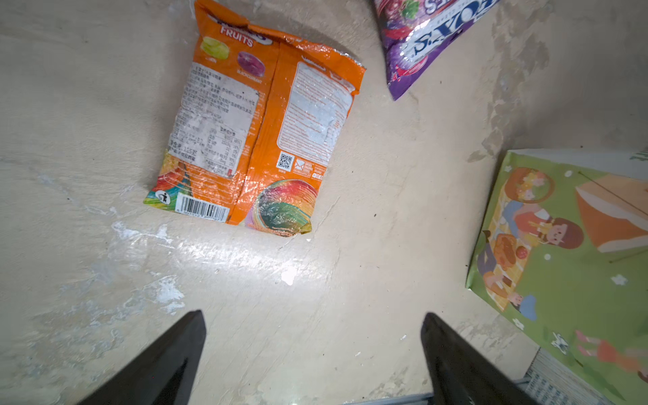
> Tracing a straight line with your finger from the purple packet located at 422,26 toward the orange packet located at 271,89, do you move right or left?
Left.
> Trimming the picture strip by strip from its top, does the orange packet located at 271,89 survive longer than the purple packet located at 422,26?
Yes.
> In a horizontally flipped copy of this photo, which side would the purple packet located at 422,26 be on compared with the orange packet located at 271,89, right or left?
Left.
